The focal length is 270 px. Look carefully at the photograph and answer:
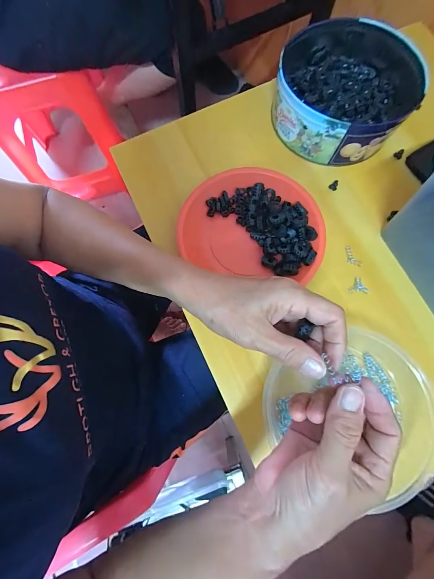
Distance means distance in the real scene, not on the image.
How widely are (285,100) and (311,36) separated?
0.12 metres

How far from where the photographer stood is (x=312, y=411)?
215 millimetres

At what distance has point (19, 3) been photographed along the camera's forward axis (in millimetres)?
488

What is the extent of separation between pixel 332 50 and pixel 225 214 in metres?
0.30

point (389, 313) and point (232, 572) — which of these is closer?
point (232, 572)

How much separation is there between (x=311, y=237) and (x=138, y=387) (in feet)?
1.05

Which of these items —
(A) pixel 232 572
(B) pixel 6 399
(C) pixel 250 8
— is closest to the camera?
(B) pixel 6 399

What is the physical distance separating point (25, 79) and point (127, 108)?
0.26m

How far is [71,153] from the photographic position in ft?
3.53

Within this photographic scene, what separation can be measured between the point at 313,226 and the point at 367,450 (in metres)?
0.26

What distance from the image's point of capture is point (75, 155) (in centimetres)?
108.5

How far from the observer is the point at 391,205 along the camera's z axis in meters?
0.40

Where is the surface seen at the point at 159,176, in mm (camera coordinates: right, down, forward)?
(-106, -207, 482)

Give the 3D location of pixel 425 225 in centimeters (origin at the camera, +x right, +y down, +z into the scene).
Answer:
(24.7, -7.7, 32.7)

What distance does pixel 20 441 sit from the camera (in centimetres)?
17.6

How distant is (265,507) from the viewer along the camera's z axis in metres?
0.21

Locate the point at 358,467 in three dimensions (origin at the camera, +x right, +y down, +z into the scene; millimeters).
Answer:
(102, 129, 203)

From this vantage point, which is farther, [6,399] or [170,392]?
[170,392]

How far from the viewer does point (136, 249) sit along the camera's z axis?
0.26 m

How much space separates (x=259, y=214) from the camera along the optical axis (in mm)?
373

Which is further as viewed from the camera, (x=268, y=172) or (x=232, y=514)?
(x=268, y=172)

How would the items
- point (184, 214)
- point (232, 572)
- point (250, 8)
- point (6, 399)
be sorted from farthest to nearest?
point (250, 8)
point (184, 214)
point (232, 572)
point (6, 399)

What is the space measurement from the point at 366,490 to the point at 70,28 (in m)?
0.86
